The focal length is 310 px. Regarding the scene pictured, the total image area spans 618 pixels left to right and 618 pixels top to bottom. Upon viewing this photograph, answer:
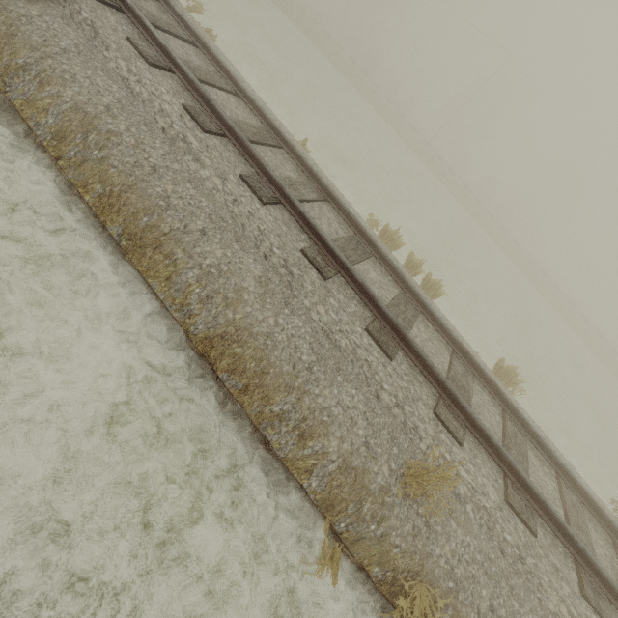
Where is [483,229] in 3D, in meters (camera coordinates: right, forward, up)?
(16.40, 29.08, 7.50)

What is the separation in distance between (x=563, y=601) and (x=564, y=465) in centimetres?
233

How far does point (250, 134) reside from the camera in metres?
5.44

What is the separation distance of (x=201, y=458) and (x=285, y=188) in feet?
12.2

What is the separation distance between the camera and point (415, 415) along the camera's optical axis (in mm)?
3891

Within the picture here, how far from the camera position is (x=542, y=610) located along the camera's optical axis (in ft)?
11.4

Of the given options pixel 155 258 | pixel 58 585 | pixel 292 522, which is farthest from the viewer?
pixel 155 258

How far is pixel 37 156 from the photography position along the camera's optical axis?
3.52m

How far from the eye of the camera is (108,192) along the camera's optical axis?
3.46 meters

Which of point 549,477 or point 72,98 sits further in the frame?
point 549,477

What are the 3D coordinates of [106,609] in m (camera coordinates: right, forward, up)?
(-1.50, 2.29, -2.23)

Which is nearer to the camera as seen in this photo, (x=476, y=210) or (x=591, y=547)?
(x=591, y=547)

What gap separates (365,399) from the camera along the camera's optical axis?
3.65 m

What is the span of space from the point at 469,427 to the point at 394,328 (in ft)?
5.64

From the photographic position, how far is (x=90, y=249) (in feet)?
11.2

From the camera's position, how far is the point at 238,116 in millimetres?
5738

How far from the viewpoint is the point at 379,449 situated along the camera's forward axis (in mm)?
3369

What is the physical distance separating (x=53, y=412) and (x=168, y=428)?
97 cm

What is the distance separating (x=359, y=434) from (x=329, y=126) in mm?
16552

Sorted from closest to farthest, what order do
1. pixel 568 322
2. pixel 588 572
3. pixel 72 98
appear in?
pixel 72 98
pixel 588 572
pixel 568 322

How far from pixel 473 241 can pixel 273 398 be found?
24.4 m

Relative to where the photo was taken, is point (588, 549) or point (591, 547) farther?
point (591, 547)
